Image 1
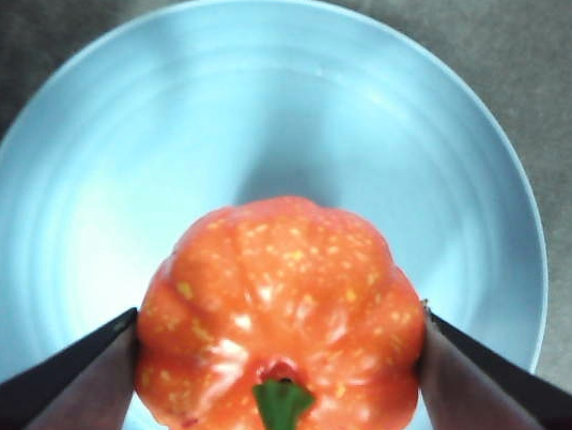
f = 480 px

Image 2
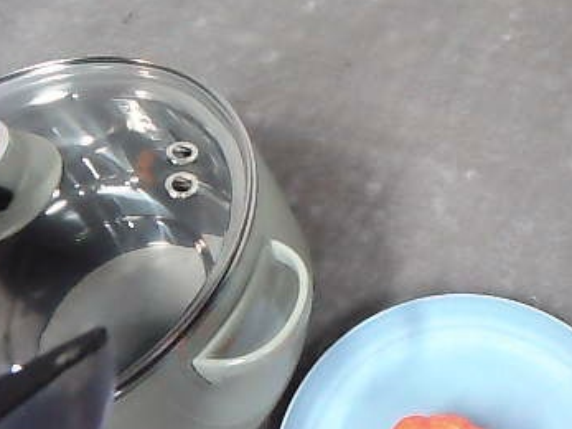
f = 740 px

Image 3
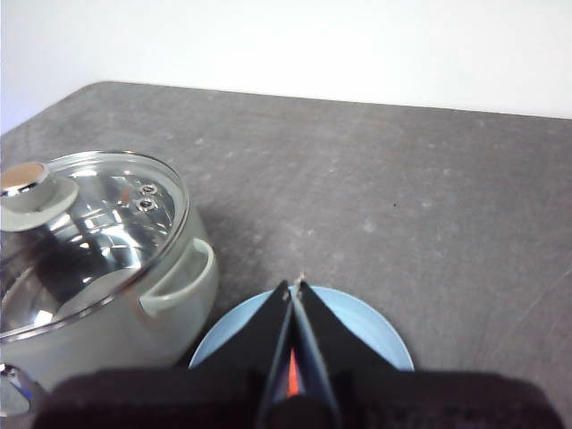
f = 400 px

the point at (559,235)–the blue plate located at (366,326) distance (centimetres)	26.3
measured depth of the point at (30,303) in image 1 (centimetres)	18.5
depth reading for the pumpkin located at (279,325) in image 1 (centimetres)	10.2
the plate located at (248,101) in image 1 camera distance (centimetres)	18.8
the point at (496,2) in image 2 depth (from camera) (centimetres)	59.9
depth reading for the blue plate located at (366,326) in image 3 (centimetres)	39.6
